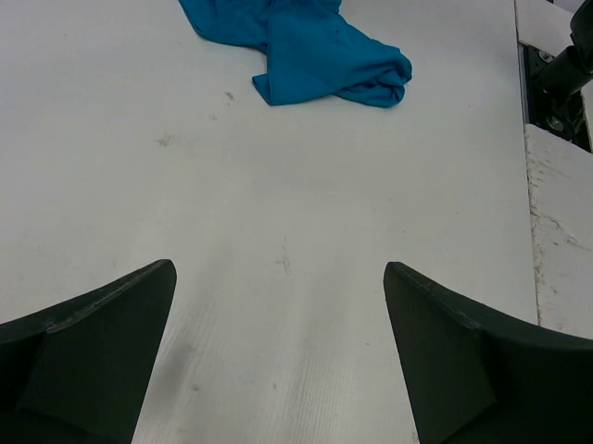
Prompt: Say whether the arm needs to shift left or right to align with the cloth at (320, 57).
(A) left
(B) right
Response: B

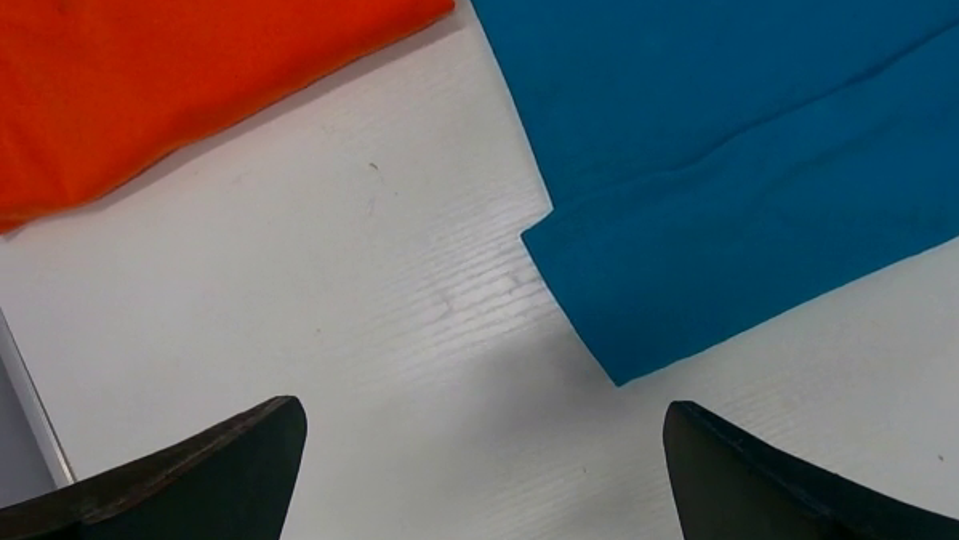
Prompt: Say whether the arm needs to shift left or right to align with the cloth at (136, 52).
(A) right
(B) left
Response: B

